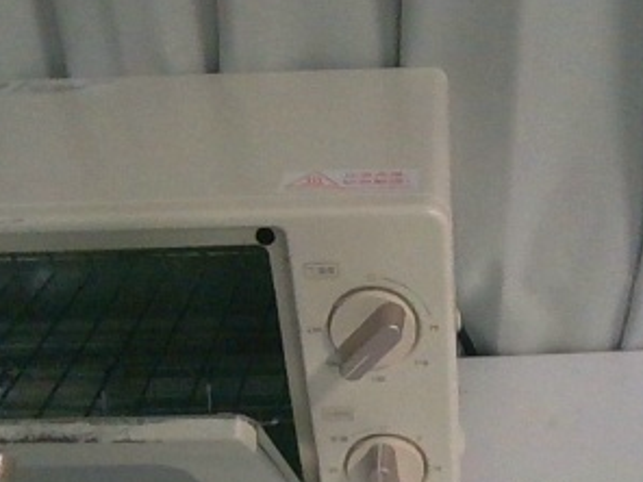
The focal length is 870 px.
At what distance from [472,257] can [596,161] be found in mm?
95

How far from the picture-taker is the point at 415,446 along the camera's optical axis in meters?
0.372

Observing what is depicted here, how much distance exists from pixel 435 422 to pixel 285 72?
0.234 meters

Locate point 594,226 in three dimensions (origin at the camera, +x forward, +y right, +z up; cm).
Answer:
(53.0, 17.1, 0.9)

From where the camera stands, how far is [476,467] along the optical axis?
0.485m

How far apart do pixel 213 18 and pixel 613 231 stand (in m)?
0.270

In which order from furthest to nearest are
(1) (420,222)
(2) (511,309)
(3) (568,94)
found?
1. (2) (511,309)
2. (3) (568,94)
3. (1) (420,222)

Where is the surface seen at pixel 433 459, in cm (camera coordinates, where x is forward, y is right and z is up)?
(37.2, 4.9, -9.6)

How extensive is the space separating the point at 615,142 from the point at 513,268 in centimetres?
10.0

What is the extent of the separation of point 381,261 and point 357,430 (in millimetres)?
82

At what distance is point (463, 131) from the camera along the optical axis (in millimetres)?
502

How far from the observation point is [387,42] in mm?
501

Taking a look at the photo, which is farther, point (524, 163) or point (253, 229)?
point (524, 163)

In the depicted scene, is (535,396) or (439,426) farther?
(535,396)

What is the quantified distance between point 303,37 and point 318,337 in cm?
21.3

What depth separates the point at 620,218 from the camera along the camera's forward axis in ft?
1.724

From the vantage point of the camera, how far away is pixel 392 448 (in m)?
0.369

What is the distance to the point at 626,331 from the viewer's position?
56.5cm

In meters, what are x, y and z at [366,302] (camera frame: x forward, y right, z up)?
(0.339, 0.018, -0.024)

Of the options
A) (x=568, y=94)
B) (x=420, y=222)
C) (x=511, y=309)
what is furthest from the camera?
(x=511, y=309)

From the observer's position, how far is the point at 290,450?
1.333 ft

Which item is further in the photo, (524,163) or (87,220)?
(524,163)

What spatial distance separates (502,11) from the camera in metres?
0.467
